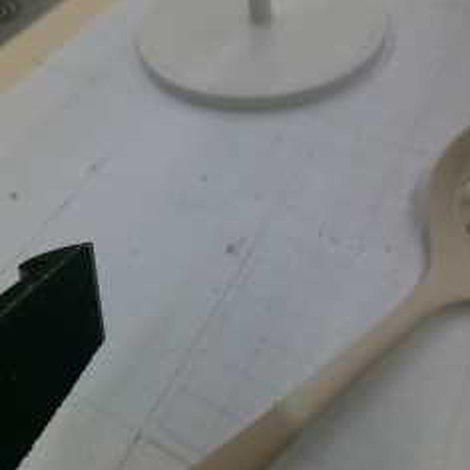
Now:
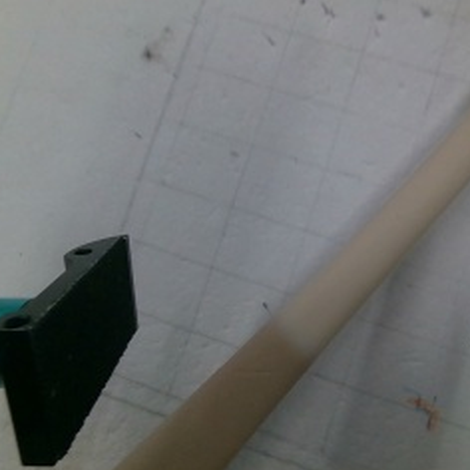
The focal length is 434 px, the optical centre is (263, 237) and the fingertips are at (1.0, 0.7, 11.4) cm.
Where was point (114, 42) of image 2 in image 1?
[212, 240]
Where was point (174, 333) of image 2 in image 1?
[213, 412]
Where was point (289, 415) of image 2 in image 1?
out of view
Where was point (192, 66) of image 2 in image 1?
[253, 259]
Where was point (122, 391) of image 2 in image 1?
[172, 446]
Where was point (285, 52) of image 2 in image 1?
[307, 259]
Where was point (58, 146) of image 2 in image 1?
[168, 290]
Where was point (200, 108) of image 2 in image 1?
[254, 281]
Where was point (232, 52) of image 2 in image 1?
[277, 255]
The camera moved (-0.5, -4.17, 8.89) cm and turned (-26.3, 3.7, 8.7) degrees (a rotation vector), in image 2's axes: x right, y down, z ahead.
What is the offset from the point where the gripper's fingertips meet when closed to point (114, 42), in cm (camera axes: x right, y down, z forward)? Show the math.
Same point in image 1: (212, 240)
Lens distortion: small
Without the rotation = (212, 240) rotated by (26.3, -3.7, -8.7) degrees = (161, 37)
Disparity in x = 161 - 114 = 47 px
Pixels from centre = 161 - 263 = -102 px
Depth = (focal length * move right - pixels from centre * move ahead) / disparity = (434 * (-0.5) - (-102) * 8.89) / 47 = (-217 - (-906.78)) / 47 = 689.78 / 47 = 14.7 cm
Right of the camera = (x - centre x) * depth / focal length = (114 - 263) * 14.7 / 434 = -5.0 cm
Down from the camera = (y - centre y) * depth / focal length = (42 - 237) * 14.7 / 434 = -6.6 cm
Offset = (right, down, depth) - fingertips = (-5.0, -6.6, 14.7) - (1.0, 0.7, 11.4) = (-6.0, -7.3, 3.3) cm
Between the fingers? no
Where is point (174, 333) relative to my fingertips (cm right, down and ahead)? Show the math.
Same point in image 1: (213, 412)
Lens distortion: small
Without the rotation = (213, 412) rotated by (26.3, -3.7, -8.7) degrees = (199, 212)
Disparity in y = 212 - 333 = -121 px
Pixels from centre = 212 - 237 = -25 px
Depth = (focal length * move down - pixels from centre * move ahead) / disparity = (434 * (-4.17) - (-25) * 8.89) / (-121) = (-1809.78 - (-222.25)) / (-121) = -1587.53 / (-121) = 13.1 cm
Right of the camera = (x - centre x) * depth / focal length = (174 - 263) * 13.1 / 434 = -2.7 cm
Down from the camera = (y - centre y) * depth / focal length = (333 - 237) * 13.1 / 434 = 2.9 cm
Offset = (right, down, depth) - fingertips = (-2.7, 2.9, 13.1) - (1.0, 0.7, 11.4) = (-3.7, 2.2, 1.7) cm
Between the fingers? no
